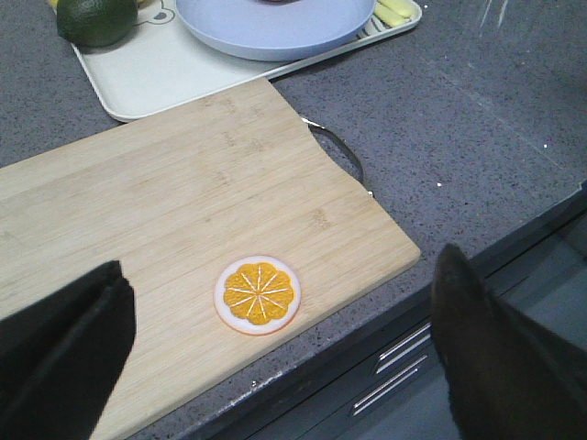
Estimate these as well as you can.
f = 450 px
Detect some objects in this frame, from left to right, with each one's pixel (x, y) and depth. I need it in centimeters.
1. white tray: [160, 66], 47.8 cm
2. wooden cutting board: [179, 195], 35.8 cm
3. orange slice coaster: [259, 295], 30.5 cm
4. blue plate: [268, 30], 52.1 cm

